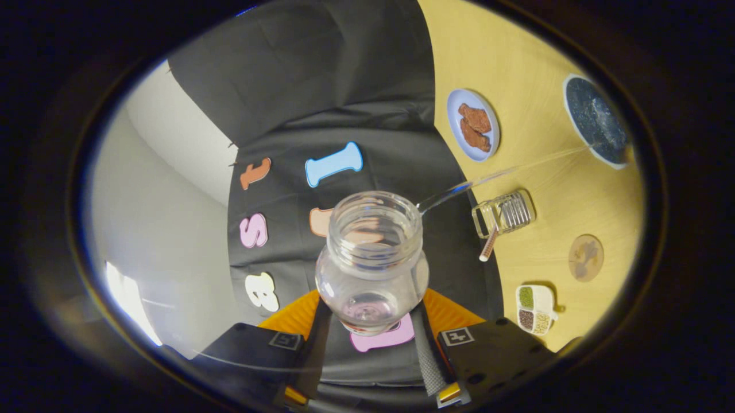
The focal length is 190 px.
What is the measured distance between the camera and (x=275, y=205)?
0.892 meters

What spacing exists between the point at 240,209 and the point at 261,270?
1.596ft

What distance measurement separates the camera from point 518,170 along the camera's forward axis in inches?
10.79

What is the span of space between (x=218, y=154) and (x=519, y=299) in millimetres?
2157

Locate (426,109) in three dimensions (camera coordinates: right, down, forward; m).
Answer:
(0.261, -0.586, 0.761)

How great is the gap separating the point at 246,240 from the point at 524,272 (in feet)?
3.987

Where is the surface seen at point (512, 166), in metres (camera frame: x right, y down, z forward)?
(0.280, -0.110, 0.291)

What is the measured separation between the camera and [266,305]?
0.740 m

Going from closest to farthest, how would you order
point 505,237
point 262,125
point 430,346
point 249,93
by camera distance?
point 430,346 → point 505,237 → point 249,93 → point 262,125

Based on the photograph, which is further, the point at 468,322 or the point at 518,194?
the point at 518,194

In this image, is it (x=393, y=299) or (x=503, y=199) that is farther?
(x=503, y=199)

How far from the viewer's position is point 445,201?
2.217 feet

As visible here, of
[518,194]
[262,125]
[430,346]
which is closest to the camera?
[430,346]

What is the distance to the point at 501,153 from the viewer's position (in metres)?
0.313

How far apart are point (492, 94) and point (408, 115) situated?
633 mm

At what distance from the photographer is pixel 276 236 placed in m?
0.828

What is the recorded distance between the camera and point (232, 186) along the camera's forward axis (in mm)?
1100

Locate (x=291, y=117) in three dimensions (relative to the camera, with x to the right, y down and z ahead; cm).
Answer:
(-50.3, -68.4, 94.1)

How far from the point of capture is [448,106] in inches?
15.99

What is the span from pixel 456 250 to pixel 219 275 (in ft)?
7.158

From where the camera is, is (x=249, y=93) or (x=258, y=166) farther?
(x=258, y=166)

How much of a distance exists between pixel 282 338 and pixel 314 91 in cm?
111.5

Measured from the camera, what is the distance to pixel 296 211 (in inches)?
32.87
